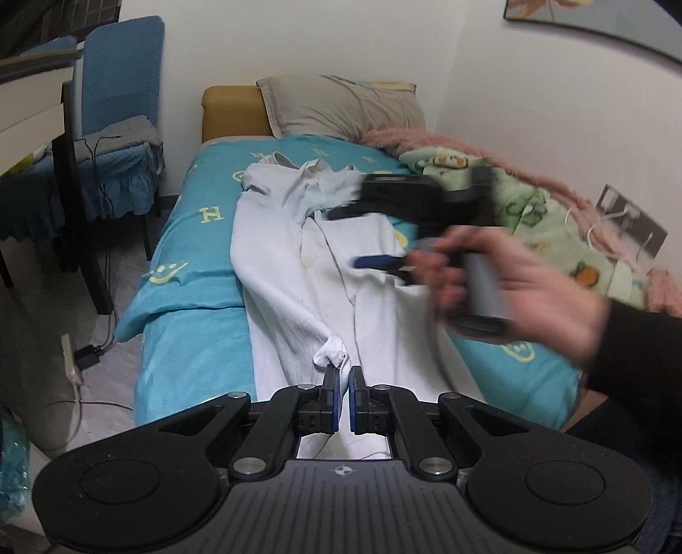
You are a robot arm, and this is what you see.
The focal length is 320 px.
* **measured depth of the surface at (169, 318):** 13.7 inches
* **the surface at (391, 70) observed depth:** 45.0 inches
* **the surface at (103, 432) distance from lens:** 20.6 inches
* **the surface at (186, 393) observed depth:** 10.9 inches
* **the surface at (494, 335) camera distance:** 9.3 inches
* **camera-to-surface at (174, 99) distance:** 37.9 inches
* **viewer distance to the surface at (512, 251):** 9.2 inches
